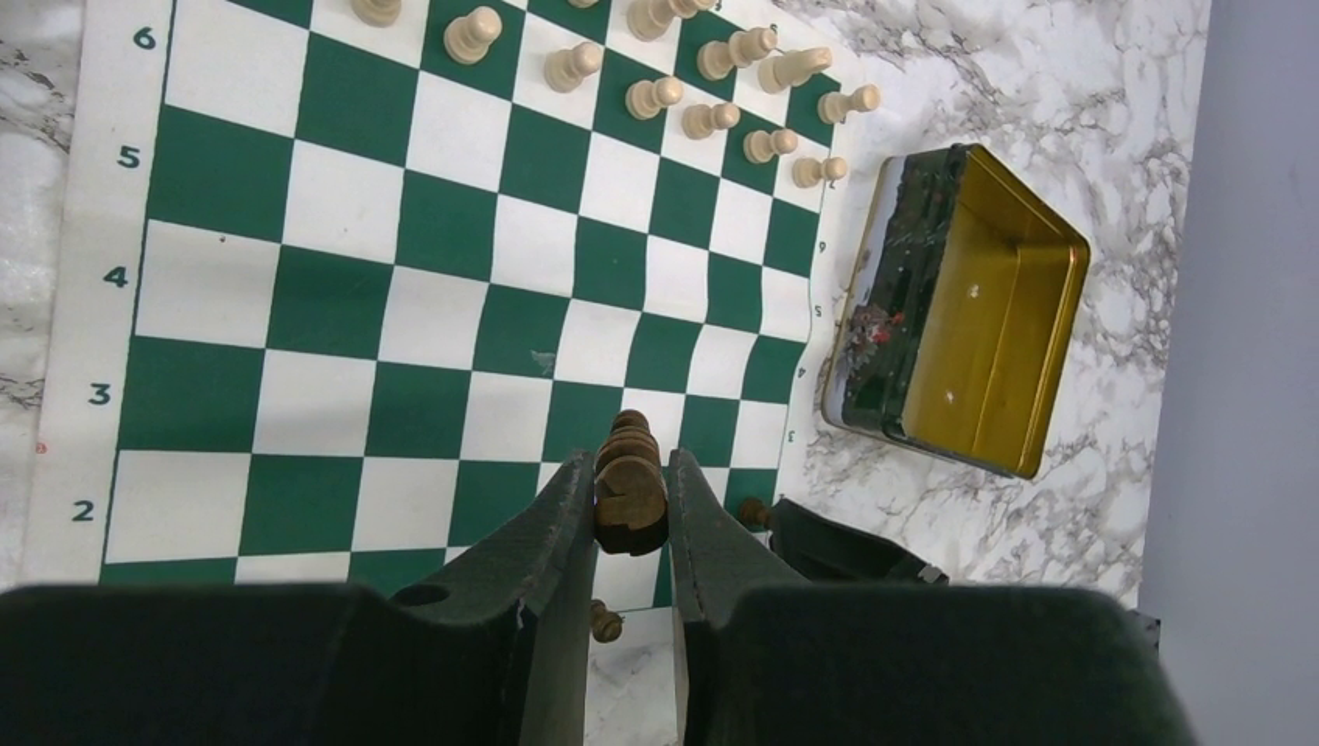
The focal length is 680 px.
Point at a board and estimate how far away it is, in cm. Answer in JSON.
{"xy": [409, 263], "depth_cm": 25.4}
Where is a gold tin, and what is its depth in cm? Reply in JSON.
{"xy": [972, 260], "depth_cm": 46.8}
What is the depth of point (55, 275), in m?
0.197
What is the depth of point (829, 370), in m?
0.401
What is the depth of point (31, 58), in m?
0.190
